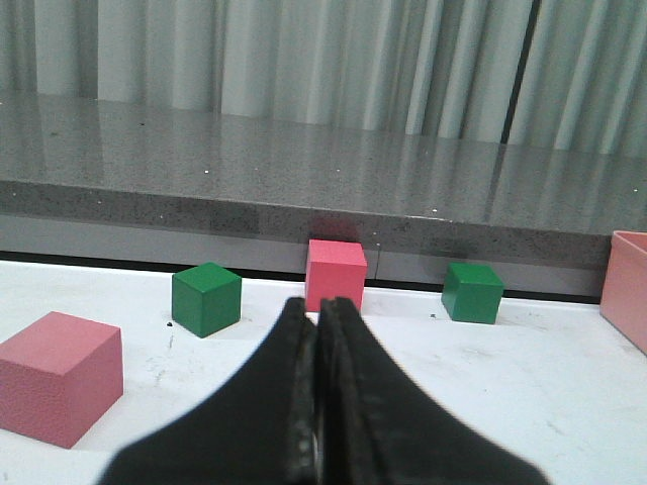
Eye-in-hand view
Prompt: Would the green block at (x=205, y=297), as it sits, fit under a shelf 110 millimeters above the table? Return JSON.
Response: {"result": true}

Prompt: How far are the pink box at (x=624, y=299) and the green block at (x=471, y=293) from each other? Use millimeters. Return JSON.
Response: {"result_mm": 172}

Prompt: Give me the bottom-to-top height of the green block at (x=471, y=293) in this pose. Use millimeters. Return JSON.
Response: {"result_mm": 49}

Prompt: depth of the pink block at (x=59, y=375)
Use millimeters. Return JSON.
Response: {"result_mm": 307}

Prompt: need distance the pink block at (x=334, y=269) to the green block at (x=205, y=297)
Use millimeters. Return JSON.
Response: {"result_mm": 134}

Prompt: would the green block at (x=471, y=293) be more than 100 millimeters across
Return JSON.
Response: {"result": false}

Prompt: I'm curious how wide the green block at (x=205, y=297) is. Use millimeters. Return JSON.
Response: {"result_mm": 63}

